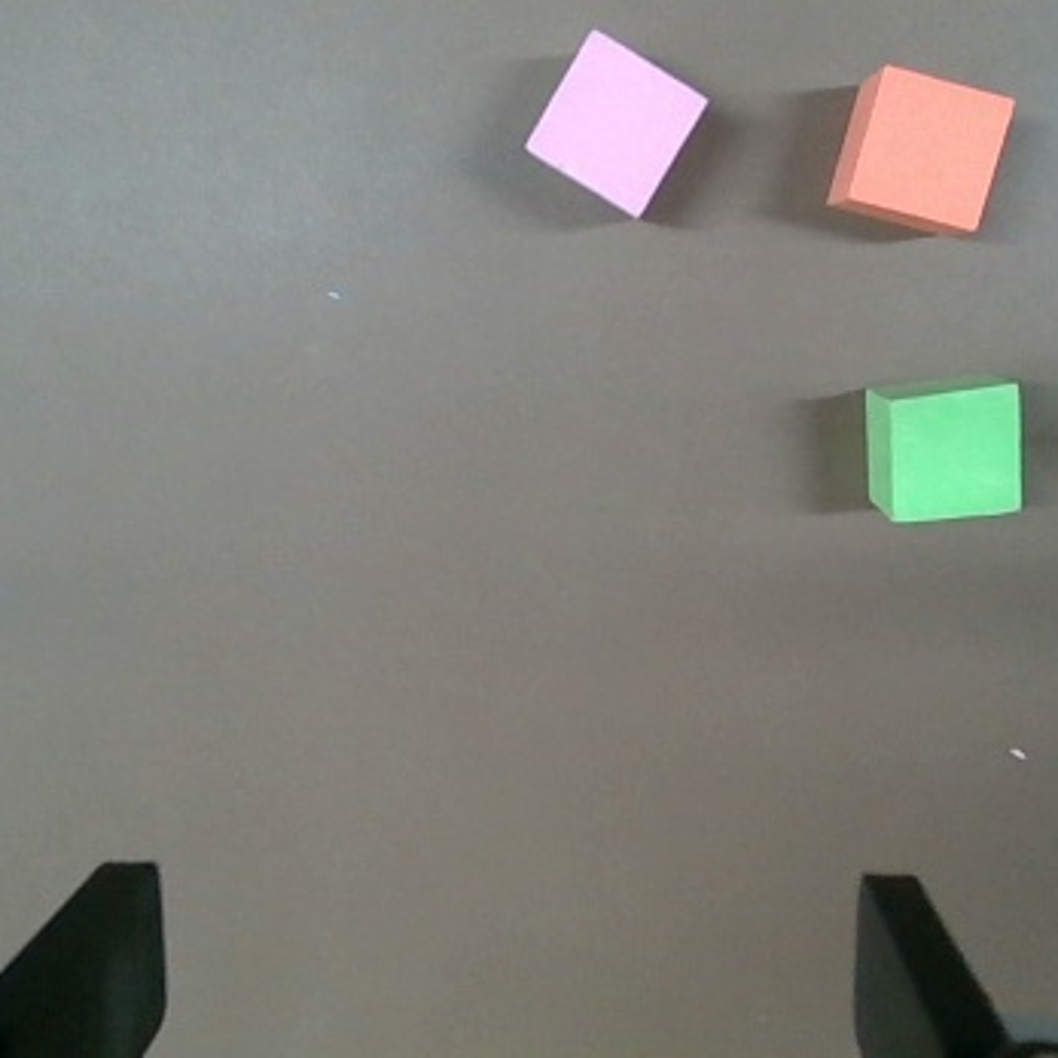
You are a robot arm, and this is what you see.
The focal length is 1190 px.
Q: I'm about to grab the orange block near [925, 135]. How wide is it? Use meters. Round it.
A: Roughly 0.07 meters.
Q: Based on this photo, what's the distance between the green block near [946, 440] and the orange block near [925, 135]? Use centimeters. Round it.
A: Just about 14 centimeters.
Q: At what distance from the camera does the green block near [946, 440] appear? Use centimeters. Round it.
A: That's 55 centimeters.
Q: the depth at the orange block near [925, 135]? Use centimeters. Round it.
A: Close to 52 centimeters.
